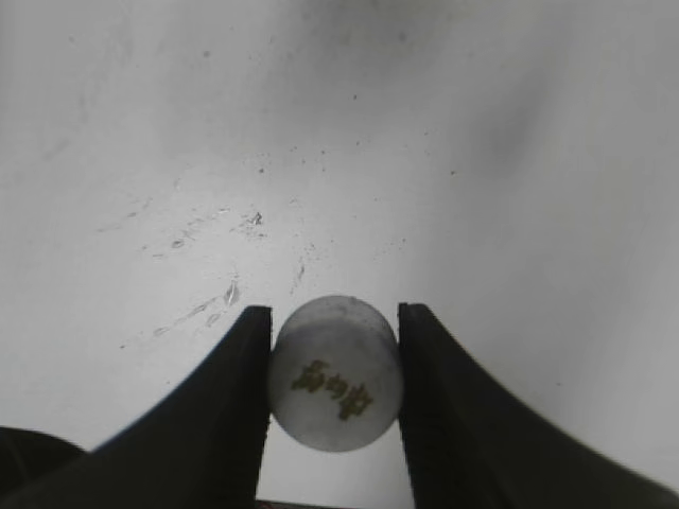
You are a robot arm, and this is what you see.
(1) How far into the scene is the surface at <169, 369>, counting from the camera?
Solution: about 227 millimeters
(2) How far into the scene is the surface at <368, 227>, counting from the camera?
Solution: about 215 millimeters
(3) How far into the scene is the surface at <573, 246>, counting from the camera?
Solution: about 224 millimeters
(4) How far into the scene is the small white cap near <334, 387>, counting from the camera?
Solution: about 105 millimeters
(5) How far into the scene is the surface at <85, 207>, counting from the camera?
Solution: about 203 millimeters
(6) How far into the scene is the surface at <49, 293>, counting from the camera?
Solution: about 212 millimeters
